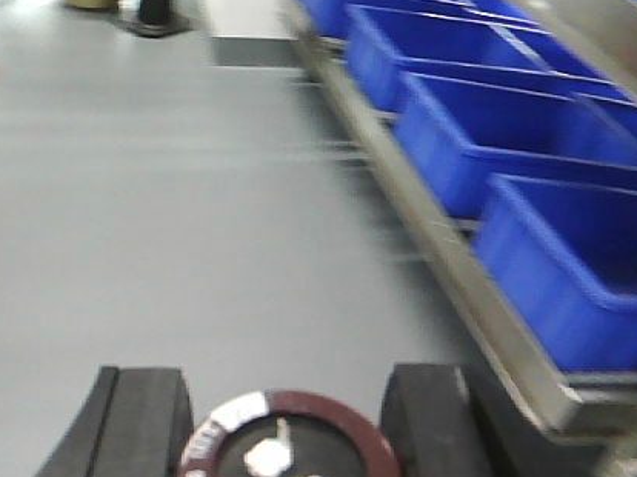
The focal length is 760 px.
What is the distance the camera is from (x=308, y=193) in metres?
2.10

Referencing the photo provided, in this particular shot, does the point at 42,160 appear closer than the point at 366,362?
No

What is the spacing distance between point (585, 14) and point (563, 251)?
0.36 metres

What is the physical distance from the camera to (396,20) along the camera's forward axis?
2.03 meters

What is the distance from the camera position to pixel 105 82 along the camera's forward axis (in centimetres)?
247.0

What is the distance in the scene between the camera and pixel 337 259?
6.195ft

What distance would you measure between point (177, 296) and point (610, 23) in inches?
40.71

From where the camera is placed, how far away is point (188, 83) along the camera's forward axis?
253.4 centimetres

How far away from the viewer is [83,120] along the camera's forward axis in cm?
225.4

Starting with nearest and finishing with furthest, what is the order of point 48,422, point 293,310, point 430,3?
point 48,422 < point 293,310 < point 430,3

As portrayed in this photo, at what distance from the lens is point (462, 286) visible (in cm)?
141.3

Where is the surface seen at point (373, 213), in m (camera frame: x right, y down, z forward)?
(0.148, -0.069, 2.074)

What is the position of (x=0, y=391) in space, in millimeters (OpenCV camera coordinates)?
(-594, 287, 1427)

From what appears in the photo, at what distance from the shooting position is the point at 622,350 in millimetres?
1192

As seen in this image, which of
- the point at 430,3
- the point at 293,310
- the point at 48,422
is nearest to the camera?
the point at 48,422

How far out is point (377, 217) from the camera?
2.06m

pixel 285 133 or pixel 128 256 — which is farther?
pixel 285 133

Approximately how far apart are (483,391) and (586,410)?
1.14 meters

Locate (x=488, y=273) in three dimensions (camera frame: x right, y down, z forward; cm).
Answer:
(30.7, 6.2, 140.3)

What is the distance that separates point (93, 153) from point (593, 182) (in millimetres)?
1310

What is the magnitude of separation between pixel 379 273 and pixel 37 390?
32.67 inches

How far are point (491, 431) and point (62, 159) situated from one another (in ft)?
6.92

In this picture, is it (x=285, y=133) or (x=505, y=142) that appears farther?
(x=285, y=133)
